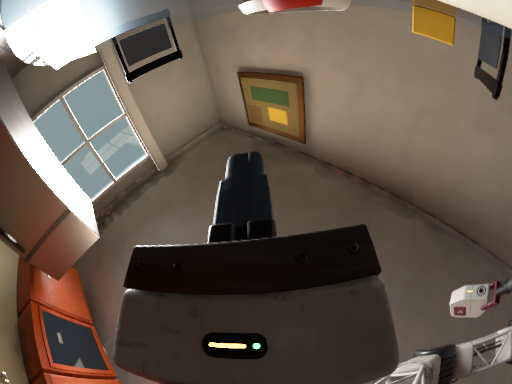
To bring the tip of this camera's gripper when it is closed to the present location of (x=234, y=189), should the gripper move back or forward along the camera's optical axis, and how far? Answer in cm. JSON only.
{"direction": "back", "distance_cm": 3.5}

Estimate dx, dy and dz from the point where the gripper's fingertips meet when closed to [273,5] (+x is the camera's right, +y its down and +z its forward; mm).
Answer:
(28, -241, 56)

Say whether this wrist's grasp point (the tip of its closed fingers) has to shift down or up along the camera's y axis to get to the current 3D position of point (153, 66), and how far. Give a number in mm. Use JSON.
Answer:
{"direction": "up", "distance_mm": 827}

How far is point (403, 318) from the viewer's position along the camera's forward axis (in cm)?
115.9

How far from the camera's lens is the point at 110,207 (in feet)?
8.68

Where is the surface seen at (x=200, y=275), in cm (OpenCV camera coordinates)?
(-1.9, 2.8, 6.2)

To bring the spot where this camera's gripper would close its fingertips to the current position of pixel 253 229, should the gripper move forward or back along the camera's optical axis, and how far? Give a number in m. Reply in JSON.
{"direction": "back", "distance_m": 0.054}

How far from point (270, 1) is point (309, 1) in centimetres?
5.2

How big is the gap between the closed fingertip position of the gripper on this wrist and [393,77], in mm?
1867

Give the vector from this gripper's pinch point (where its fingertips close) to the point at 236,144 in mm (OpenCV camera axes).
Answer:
(-317, -772, 3093)

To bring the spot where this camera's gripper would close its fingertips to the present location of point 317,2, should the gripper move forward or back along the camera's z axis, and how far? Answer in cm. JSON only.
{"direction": "forward", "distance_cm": 4.4}

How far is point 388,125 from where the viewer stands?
155.5 cm

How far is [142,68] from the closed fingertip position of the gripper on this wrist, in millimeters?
1378

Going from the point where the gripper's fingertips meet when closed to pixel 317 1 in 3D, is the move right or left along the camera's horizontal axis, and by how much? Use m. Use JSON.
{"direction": "right", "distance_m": 0.087}

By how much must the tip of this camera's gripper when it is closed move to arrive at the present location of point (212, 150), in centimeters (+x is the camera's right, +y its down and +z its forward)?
(-72.1, -68.0, 310.1)

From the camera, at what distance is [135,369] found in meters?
0.04

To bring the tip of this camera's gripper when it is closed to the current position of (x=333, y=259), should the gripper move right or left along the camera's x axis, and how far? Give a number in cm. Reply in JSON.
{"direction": "right", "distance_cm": 2.9}

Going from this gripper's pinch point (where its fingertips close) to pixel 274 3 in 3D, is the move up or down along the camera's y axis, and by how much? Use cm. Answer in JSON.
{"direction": "up", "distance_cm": 24.1}
